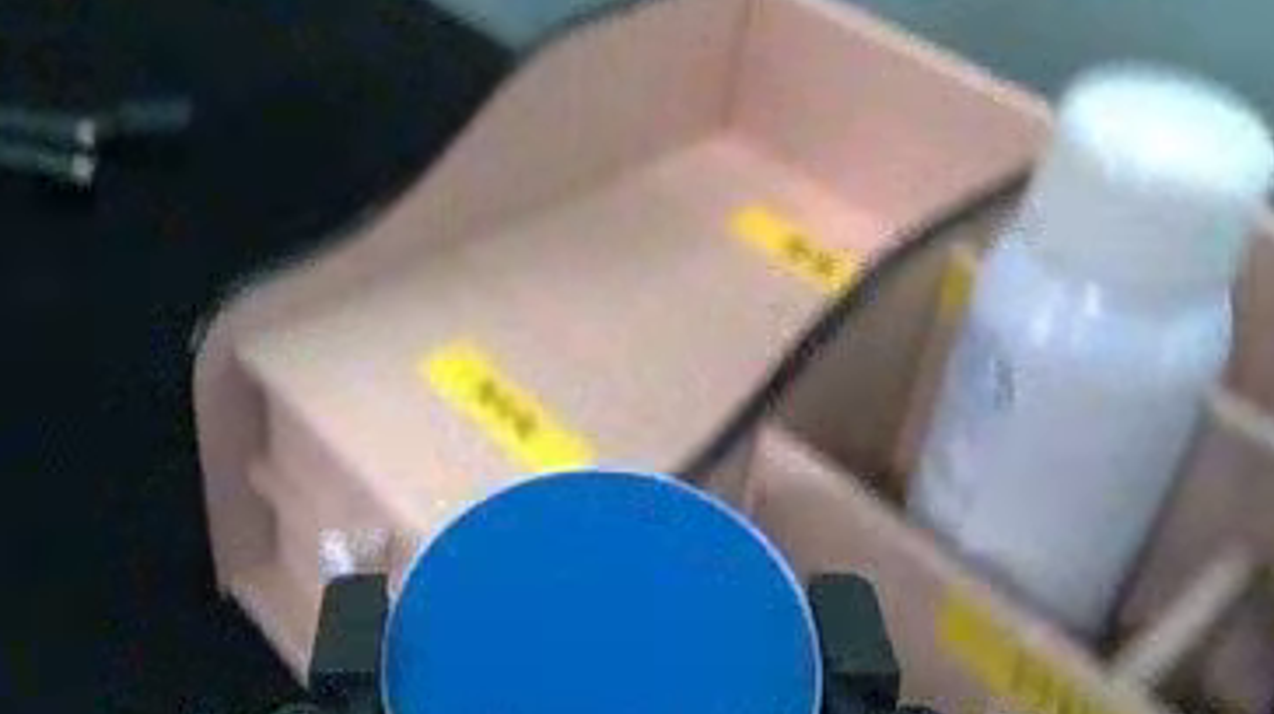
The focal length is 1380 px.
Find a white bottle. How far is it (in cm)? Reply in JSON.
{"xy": [1090, 351], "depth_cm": 23.1}
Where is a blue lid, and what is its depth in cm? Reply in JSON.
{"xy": [600, 638], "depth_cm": 14.7}
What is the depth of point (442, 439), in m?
0.305
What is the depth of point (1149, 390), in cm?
23.1
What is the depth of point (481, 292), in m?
0.348
